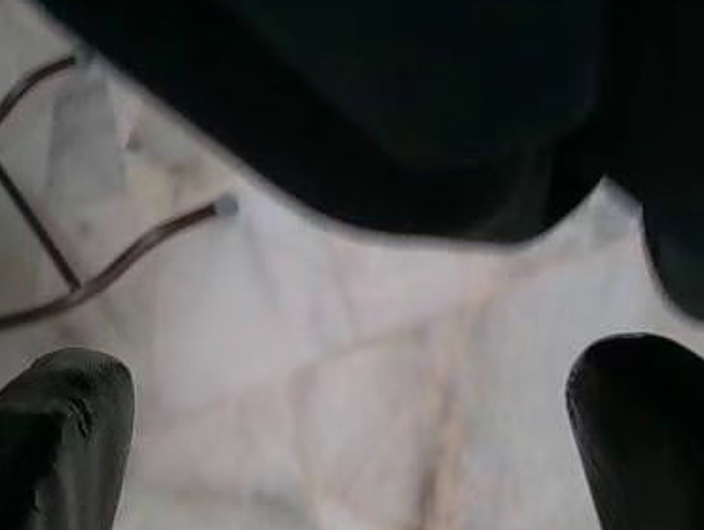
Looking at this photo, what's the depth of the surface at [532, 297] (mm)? 740
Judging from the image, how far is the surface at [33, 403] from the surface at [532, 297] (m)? 0.696
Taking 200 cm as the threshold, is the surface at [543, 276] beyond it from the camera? no
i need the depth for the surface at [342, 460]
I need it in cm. 82.5
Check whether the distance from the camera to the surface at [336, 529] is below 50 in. yes
